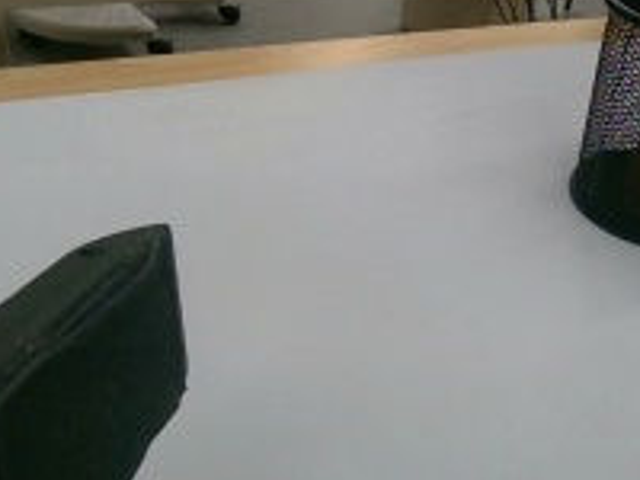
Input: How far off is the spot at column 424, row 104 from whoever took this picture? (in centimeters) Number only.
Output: 40.2
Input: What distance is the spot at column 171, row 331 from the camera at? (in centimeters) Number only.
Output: 9.1
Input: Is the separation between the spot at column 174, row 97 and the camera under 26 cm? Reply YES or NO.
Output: NO
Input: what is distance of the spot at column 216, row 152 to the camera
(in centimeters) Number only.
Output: 35.3
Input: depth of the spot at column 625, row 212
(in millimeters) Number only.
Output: 292
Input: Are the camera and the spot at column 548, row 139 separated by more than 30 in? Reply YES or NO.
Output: NO
